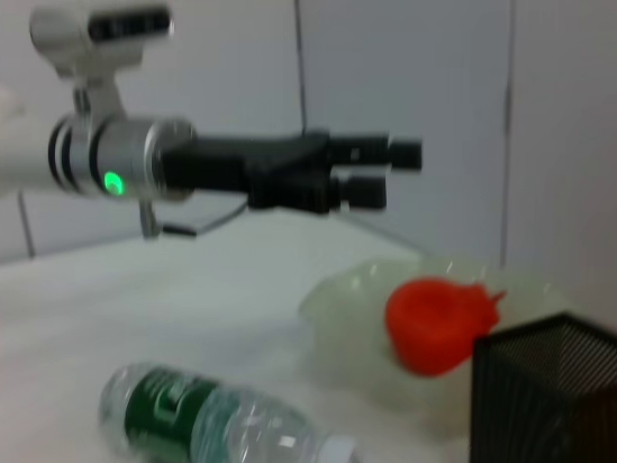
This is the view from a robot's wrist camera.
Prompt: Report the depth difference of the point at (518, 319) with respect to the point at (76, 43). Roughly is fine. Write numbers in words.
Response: sixteen centimetres

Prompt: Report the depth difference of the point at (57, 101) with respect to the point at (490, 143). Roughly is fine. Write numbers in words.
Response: sixteen centimetres

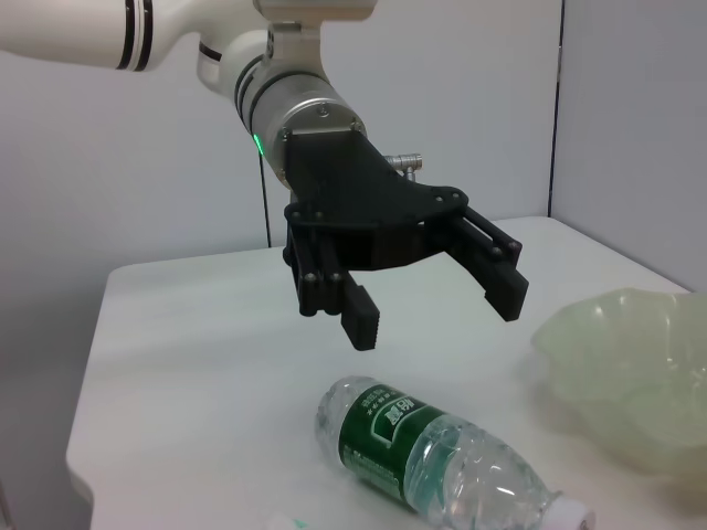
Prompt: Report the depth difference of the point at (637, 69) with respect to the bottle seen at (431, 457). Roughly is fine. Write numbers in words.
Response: thirty-five centimetres

